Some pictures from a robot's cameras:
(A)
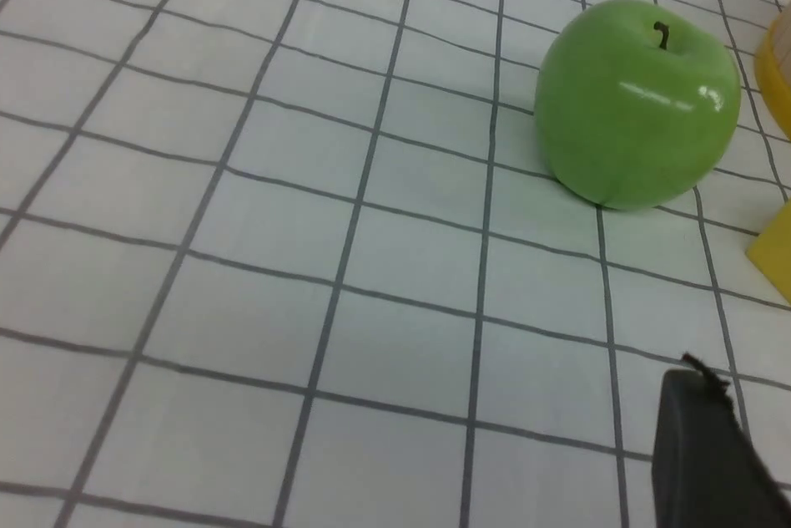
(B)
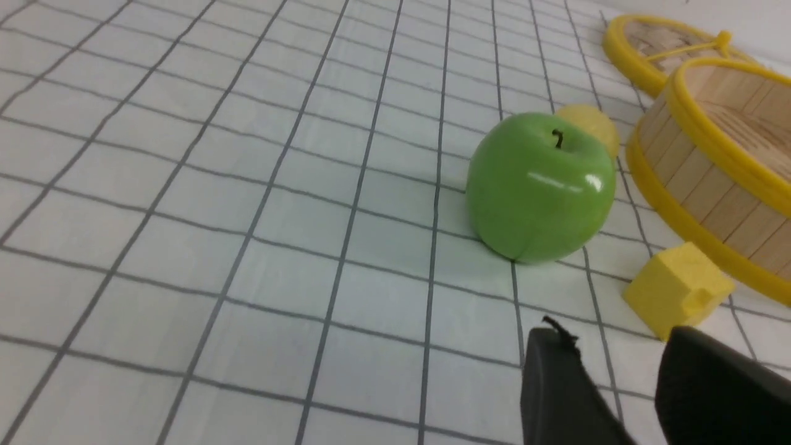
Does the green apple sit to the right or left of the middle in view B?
right
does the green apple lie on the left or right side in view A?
right
